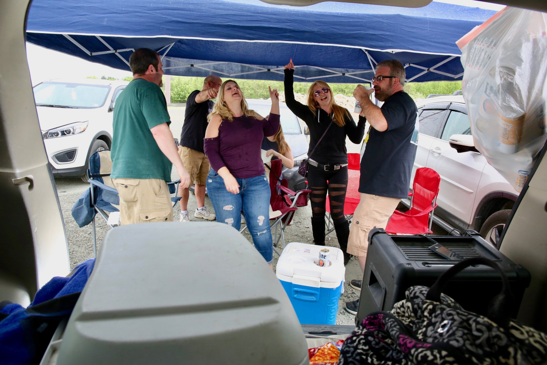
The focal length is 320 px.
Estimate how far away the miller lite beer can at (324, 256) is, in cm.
208.4
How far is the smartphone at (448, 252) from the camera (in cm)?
127.1
